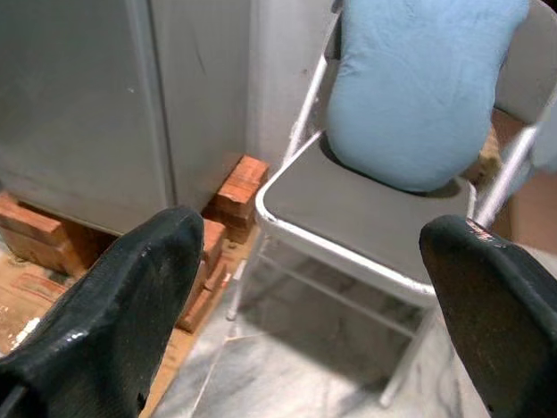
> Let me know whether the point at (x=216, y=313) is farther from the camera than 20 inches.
yes
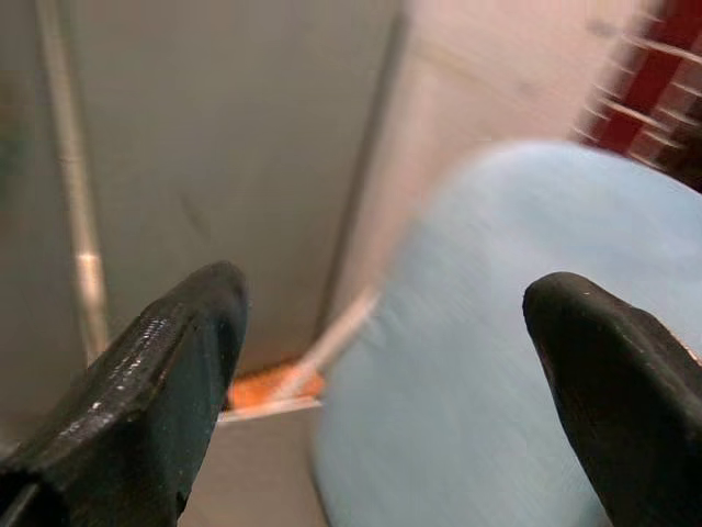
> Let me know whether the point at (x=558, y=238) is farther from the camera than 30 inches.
no
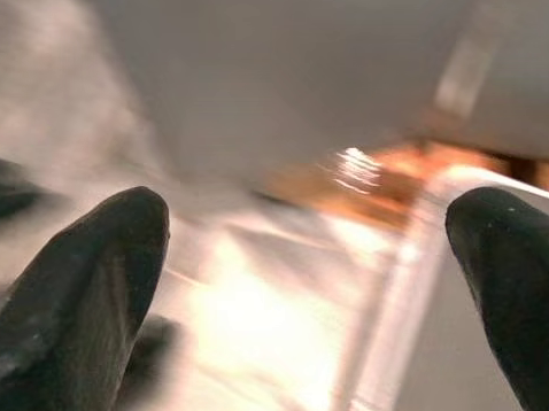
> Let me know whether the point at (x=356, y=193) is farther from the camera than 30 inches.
yes
